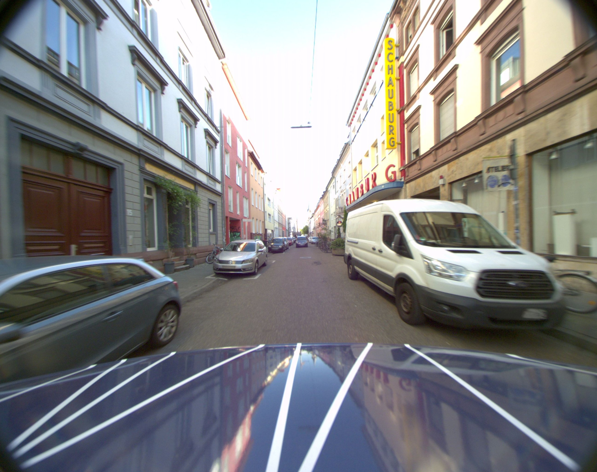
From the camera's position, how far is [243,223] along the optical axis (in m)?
20.6

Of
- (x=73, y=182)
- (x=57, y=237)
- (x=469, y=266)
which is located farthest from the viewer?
(x=73, y=182)

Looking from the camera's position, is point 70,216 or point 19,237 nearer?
point 19,237

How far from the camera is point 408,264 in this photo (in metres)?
3.49

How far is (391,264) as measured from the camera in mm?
4101

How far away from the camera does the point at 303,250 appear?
23586 mm

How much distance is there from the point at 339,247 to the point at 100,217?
45.1 ft

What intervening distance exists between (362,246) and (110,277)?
17.4 ft

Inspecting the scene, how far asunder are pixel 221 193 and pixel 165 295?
13.1m

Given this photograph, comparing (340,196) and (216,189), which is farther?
(340,196)

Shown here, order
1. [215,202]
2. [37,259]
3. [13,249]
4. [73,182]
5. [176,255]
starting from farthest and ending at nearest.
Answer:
[215,202], [176,255], [73,182], [37,259], [13,249]

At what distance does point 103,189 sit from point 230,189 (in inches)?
445

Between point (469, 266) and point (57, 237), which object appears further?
point (57, 237)

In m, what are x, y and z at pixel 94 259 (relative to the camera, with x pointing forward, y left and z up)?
(6.16, 6.03, -0.63)

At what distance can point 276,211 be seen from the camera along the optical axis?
46.9 metres

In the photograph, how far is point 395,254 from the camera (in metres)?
3.88

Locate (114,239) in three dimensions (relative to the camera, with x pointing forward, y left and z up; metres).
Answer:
(6.55, 5.79, -0.05)

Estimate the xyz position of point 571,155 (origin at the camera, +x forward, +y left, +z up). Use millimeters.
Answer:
(5286, -6849, 2081)

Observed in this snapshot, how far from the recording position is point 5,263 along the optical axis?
408 centimetres

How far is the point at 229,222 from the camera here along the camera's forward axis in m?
16.7

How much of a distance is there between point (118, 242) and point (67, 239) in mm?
1295

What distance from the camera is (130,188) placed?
7.12 metres

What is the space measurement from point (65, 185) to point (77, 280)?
5077 mm
